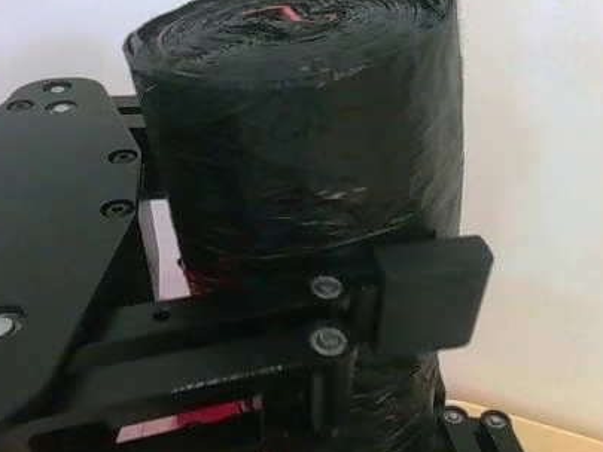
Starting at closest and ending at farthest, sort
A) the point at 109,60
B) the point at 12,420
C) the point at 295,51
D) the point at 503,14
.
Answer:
the point at 12,420, the point at 295,51, the point at 503,14, the point at 109,60

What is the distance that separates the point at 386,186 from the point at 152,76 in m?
0.038

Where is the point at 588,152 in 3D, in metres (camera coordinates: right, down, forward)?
(0.109, -0.028, 0.219)

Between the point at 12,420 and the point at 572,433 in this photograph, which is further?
the point at 572,433

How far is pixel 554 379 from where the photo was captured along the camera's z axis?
0.279 metres

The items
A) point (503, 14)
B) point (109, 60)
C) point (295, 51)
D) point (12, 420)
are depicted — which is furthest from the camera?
point (109, 60)

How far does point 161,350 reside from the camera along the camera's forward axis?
83 mm

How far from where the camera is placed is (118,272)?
0.086m

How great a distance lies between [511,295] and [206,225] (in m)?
0.204

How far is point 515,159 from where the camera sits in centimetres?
23.0

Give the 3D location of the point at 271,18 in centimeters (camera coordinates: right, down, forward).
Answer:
(-0.5, -3.4, 9.7)

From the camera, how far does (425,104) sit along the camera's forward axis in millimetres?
86

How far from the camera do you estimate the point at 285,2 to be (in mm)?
103

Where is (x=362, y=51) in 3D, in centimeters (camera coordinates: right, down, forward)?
(0.8, -2.4, 8.0)

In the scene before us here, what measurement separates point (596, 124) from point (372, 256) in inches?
6.35

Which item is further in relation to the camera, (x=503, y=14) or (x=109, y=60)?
(x=109, y=60)

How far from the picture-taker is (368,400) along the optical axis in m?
0.115

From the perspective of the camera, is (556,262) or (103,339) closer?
(103,339)

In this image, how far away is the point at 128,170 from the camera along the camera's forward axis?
11.2 centimetres

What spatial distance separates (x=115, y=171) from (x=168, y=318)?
0.130 feet

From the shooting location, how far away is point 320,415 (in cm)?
8.7

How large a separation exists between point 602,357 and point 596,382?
0.66 inches

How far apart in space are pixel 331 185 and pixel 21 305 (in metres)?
0.046
